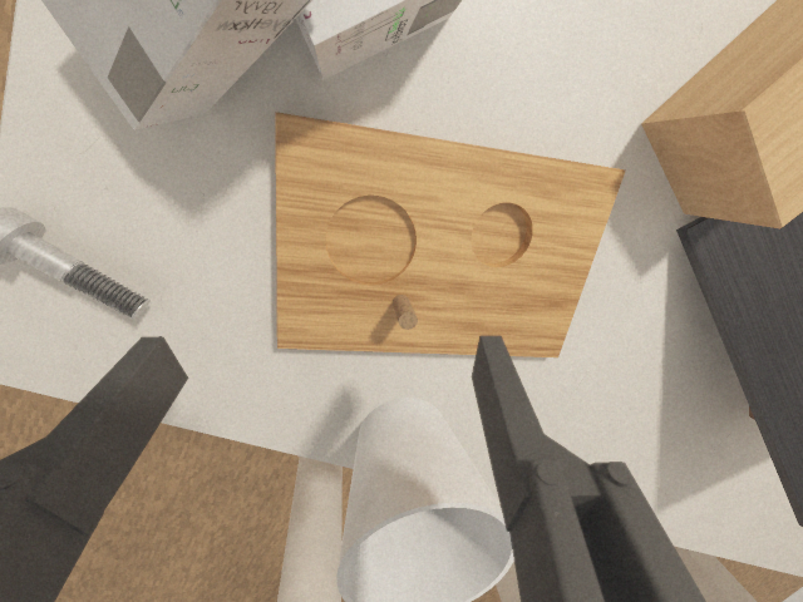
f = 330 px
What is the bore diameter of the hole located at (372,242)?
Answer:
0.046 m
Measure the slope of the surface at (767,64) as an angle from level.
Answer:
90°
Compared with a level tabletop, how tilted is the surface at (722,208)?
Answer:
90°
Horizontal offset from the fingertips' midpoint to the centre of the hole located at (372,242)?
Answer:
0.032 m
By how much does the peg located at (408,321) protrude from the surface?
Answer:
0.024 m
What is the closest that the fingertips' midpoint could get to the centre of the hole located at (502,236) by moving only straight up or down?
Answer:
0.094 m
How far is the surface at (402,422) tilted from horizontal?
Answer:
81°
